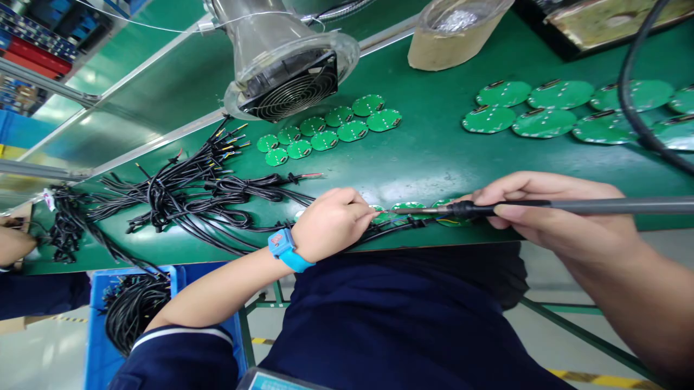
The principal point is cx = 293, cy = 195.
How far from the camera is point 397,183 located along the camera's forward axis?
230mm

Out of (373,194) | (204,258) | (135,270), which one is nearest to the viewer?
(373,194)

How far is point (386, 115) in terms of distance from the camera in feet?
0.814

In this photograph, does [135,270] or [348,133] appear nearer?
[348,133]

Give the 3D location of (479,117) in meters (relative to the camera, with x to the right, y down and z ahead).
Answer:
(0.223, -0.125, 0.206)

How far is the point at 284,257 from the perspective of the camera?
0.176 meters

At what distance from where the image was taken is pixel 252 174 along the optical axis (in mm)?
327

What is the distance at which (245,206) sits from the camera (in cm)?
32.4

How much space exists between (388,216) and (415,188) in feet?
0.194

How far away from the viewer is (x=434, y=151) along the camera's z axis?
8.67 inches

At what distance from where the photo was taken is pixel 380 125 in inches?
9.76

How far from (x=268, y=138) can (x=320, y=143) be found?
0.101 m

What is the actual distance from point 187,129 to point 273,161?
0.291m

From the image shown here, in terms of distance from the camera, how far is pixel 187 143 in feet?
1.383

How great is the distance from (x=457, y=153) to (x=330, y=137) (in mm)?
164

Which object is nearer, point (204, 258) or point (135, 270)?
point (204, 258)

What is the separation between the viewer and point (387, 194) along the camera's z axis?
0.763 ft

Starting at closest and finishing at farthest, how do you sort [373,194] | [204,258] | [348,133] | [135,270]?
[373,194], [348,133], [204,258], [135,270]

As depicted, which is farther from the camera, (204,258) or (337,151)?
(204,258)

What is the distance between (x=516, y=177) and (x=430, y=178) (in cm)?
7.7

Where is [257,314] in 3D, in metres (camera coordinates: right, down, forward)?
(-0.172, 0.761, 0.826)

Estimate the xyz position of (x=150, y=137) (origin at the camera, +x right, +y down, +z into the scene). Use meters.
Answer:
(-0.526, -0.287, 0.632)

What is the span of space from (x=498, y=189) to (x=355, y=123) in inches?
7.85
